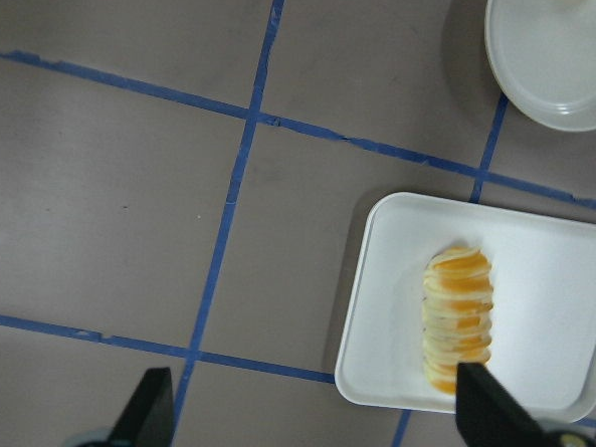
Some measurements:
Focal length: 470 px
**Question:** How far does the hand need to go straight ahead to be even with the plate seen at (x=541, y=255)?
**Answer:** 13.0 in forward.

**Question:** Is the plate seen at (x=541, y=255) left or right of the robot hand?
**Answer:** It's right for the plate seen at (x=541, y=255).

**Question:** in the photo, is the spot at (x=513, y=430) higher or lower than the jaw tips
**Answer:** In the photo, the spot at (x=513, y=430) appears lower than the jaw tips.

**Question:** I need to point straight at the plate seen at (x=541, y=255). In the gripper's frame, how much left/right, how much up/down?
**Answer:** Move the gripper 10.4 in right and 1.2 in down.

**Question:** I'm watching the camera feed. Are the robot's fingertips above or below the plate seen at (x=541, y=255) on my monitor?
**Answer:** The robot's fingertips appear below the plate seen at (x=541, y=255) in the image.

